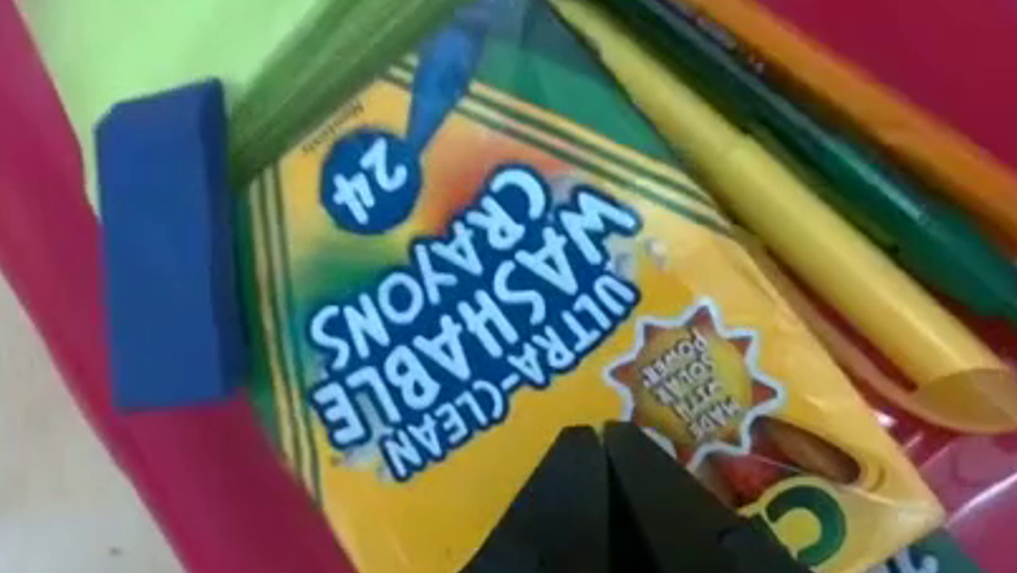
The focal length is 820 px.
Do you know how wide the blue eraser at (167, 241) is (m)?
0.021

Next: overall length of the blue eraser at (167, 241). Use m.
0.051

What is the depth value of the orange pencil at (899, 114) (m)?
0.135

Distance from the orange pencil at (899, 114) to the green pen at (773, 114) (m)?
0.021

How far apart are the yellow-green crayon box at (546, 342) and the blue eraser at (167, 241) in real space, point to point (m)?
0.061

